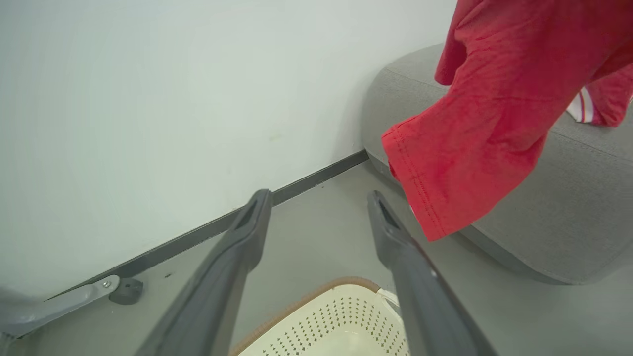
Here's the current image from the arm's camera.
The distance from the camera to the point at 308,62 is 53 cm.
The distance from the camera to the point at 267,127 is 57 cm.
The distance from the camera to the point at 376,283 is 52 cm.
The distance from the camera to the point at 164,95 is 42 cm.
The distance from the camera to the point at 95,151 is 41 cm.
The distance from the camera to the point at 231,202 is 63 cm.
